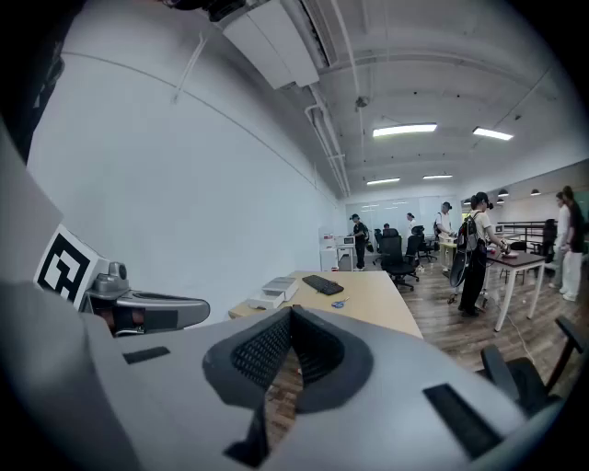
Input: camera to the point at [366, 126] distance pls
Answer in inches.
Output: 98.6 in.
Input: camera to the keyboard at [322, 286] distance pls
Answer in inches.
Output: 39.5 in.
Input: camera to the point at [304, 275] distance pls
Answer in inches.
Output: 54.5 in.
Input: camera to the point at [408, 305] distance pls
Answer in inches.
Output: 62.4 in.
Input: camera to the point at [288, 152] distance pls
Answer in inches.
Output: 66.8 in.
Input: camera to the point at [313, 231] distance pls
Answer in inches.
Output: 92.1 in.
